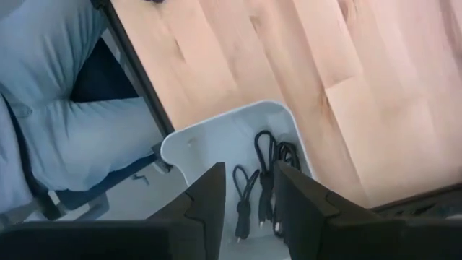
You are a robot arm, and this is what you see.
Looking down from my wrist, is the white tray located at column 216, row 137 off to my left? Yes.
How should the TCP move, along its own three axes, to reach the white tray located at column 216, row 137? Left: 28 mm, down: 61 mm, forward: 193 mm.
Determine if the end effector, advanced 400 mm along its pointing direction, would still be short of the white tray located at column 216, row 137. No.
